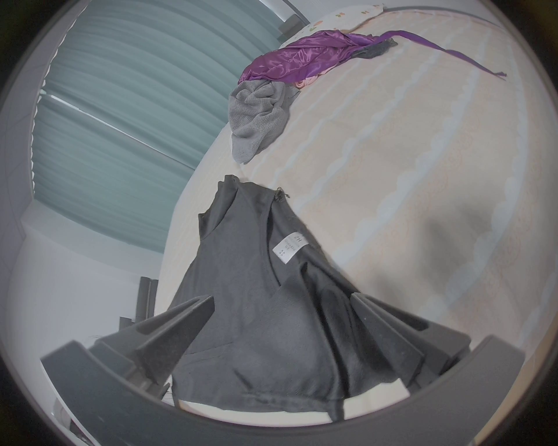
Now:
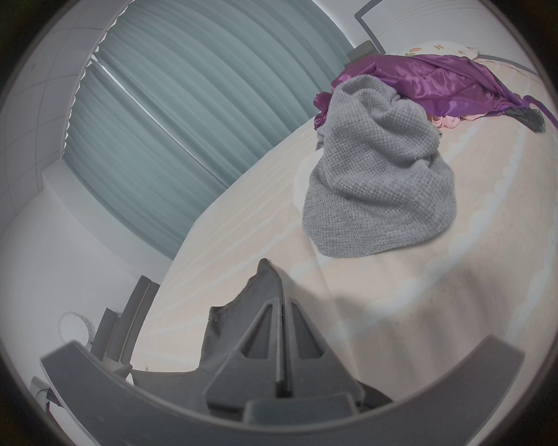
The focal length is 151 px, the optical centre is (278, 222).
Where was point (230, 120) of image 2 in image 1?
[183, 110]
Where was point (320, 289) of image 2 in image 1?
[241, 176]
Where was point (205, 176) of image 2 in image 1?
[173, 166]
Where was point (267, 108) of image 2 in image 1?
[213, 91]
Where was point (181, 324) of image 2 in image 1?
[186, 253]
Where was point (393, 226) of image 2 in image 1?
[253, 139]
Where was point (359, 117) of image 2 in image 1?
[236, 106]
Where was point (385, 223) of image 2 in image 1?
[252, 140]
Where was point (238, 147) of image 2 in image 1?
[195, 132]
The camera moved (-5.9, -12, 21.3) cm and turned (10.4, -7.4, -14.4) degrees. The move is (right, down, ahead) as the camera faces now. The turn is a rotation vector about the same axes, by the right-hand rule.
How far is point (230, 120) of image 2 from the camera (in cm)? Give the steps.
Match in image 1: (183, 110)
Lens distortion: too large to triangulate
Estimated depth: about 110.8 cm
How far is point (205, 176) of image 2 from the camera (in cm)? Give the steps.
Match in image 1: (173, 166)
Lens distortion: too large to triangulate
Estimated depth: about 140.3 cm
